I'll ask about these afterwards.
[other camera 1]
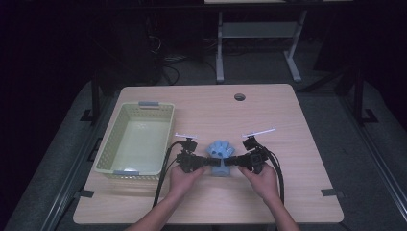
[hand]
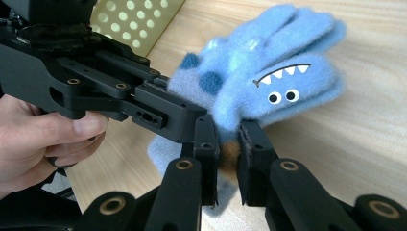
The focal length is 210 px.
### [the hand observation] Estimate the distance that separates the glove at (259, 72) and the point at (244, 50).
about 0.6 in

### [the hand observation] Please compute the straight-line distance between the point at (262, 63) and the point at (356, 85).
about 3.2 in

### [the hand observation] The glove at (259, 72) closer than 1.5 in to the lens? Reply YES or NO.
NO

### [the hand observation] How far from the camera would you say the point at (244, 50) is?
about 3.9 in

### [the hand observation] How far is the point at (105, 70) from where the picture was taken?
about 5.9 in

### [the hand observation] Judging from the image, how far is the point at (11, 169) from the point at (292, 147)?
about 7.4 in

